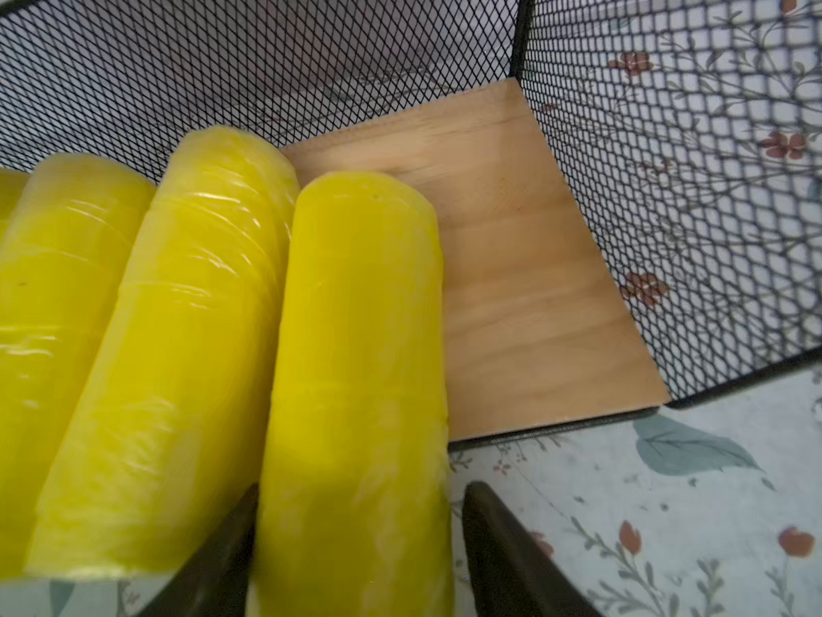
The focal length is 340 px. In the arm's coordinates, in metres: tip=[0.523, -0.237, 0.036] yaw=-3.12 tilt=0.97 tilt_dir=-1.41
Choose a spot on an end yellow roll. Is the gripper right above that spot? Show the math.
End yellow roll: pixel (360, 347)
Spot straight below the gripper: (376, 500)
Gap right in the image ≈ 0.003 m
Gap up in the image ≈ 0.030 m
Image right, in the arm's axes = (cos(yaw), sin(yaw)) = (cos(-3.12), sin(-3.12)) = (-1.000, -0.022)
Image up, in the arm's axes = (-sin(yaw), cos(yaw)) = (0.022, -1.000)
Move = gap right · image right + gap up · image up = 0.003 · (-1.000, -0.022) + 0.030 · (0.022, -1.000) = (-0.002, -0.030) m
Target = tip + move = (0.523, -0.237) + (-0.002, -0.030) = (0.521, -0.267) m
Length of the move = √((-0.002)² + (-0.030)²) = 0.030 m
Lined up (within 0.02 m)? 0.030 ≥ 0.02, so no
